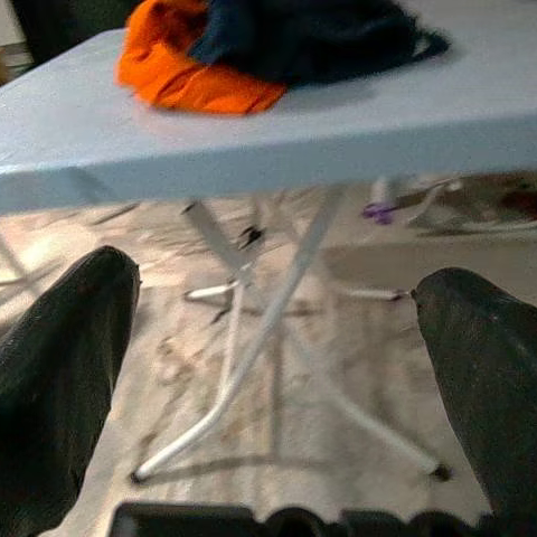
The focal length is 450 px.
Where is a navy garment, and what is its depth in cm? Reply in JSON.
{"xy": [291, 41], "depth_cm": 40.0}
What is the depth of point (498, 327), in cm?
7.4
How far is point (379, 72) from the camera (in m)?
0.446
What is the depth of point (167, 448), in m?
0.881
